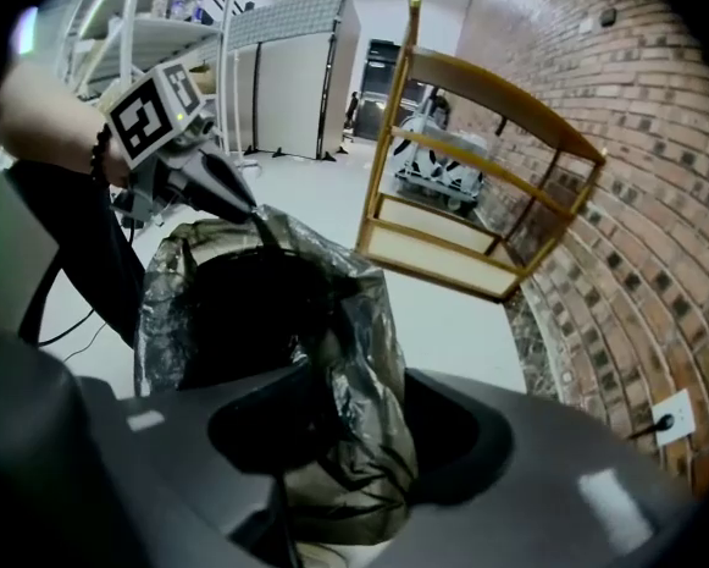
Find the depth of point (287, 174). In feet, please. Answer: 4.3 ft
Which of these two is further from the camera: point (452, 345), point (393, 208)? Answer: Point (393, 208)
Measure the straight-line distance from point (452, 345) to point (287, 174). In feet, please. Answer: 5.3 ft
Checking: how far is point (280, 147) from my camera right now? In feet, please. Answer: 5.6 ft
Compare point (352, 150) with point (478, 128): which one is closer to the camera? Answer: Point (478, 128)
